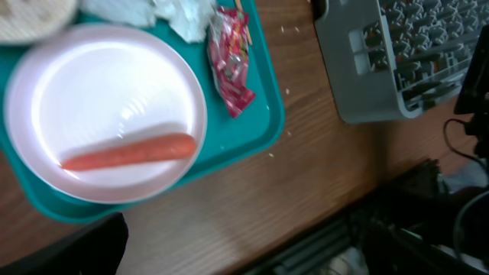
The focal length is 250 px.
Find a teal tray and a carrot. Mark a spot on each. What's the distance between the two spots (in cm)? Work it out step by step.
Teal tray: at (241, 136), depth ≈ 33.5 cm
Carrot: at (173, 146), depth ≈ 27.4 cm
Difference across the image ≈ 7.5 cm
Depth difference = 33.5 - 27.4 = 6.1 cm
Straight-line distance = √(difference across the image² + depth difference²) = √(7.5² + 6.1²) = 9.7 cm
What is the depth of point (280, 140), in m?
0.36
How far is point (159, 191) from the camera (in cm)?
27.4
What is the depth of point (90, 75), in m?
0.26
